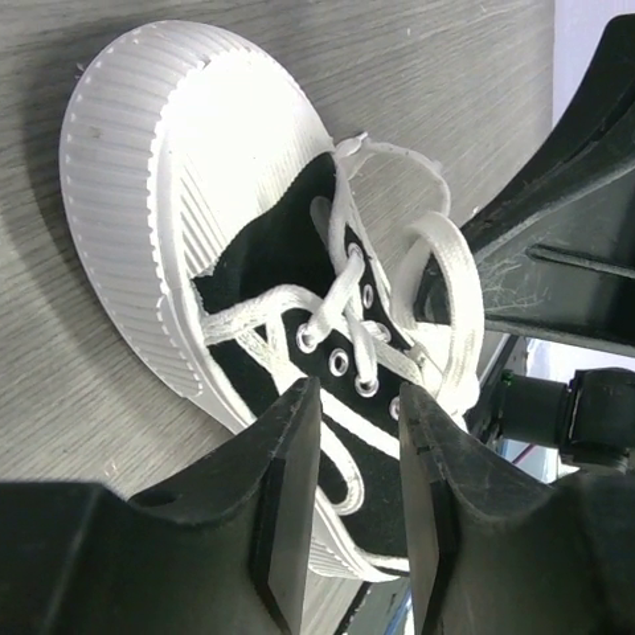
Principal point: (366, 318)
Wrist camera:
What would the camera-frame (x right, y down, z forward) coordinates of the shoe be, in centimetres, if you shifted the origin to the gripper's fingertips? (-2.8, -2.3, 0.5)
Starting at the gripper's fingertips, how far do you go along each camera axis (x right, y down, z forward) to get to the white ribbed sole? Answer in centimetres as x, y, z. (-3.8, -6.4, -1.5)
